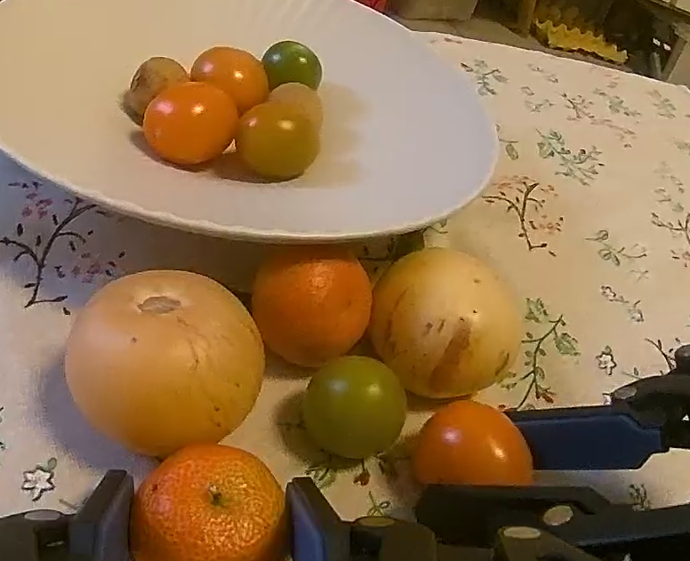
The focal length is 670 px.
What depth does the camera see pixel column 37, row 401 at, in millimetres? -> 166 millimetres
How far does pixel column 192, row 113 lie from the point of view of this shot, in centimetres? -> 22.9 centimetres
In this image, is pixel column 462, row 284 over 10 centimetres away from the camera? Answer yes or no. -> yes
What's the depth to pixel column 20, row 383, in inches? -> 6.6 inches
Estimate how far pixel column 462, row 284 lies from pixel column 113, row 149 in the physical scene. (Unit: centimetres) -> 12.9 centimetres
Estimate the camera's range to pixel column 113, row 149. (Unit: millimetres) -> 223 millimetres
